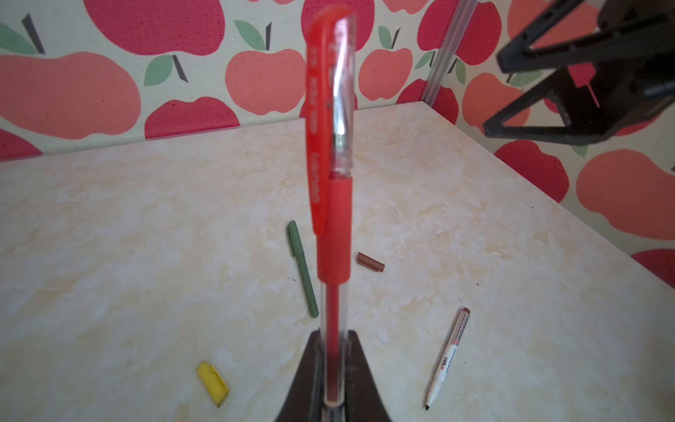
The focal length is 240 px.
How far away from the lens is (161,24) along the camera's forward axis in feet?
1.285

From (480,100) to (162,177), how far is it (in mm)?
799

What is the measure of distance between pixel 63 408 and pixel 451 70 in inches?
38.55

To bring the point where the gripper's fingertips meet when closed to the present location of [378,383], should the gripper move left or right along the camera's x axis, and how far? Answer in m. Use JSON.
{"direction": "right", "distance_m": 0.050}

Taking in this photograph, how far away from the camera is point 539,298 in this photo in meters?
0.360

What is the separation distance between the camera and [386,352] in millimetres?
280

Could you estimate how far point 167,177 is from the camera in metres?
0.400

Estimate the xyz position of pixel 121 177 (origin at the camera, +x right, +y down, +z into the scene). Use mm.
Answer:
(-345, -44, 385)

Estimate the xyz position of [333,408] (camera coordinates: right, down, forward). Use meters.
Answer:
(0.000, 0.058, 0.072)

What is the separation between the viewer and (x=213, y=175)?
0.419 meters

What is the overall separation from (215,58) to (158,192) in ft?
0.866

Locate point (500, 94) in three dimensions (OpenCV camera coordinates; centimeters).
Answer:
(44.7, -28.0, 63.0)

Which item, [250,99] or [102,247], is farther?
[250,99]

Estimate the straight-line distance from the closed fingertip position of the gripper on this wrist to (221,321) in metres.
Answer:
0.235

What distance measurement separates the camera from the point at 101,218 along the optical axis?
1.098 feet

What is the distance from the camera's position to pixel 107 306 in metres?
0.267

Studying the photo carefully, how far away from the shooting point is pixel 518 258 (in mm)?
404

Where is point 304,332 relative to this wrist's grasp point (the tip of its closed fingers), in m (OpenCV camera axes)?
(-0.035, 0.089, 0.185)

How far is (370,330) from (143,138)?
0.540 meters

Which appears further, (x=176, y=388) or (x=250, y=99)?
(x=250, y=99)

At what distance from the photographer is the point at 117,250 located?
0.309m

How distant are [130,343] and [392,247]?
34.3 cm

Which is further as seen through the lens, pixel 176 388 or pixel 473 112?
pixel 473 112

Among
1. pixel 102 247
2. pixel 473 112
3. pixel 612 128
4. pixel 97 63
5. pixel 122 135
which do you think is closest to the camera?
pixel 612 128

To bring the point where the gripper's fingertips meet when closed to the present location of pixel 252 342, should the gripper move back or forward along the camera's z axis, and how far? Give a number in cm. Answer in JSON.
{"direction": "forward", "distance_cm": 17.1}

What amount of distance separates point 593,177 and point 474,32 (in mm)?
448

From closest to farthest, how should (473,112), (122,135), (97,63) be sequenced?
(97,63)
(122,135)
(473,112)
